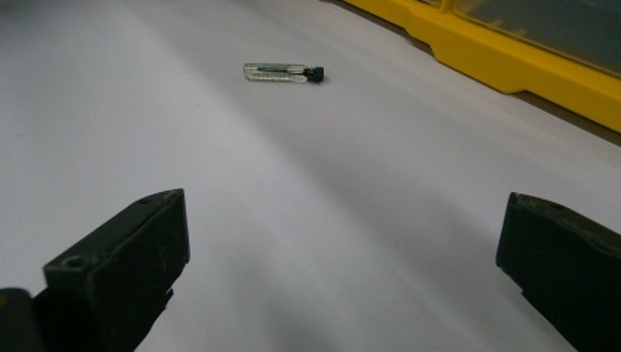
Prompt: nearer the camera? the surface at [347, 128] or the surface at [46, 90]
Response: surface at [347, 128]

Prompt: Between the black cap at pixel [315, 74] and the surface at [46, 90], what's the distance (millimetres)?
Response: 191

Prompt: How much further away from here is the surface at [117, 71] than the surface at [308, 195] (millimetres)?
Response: 76

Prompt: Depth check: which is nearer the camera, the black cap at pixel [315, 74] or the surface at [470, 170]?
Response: surface at [470, 170]

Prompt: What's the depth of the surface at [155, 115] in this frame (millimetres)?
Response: 198

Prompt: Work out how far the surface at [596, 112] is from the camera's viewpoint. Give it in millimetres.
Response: 158

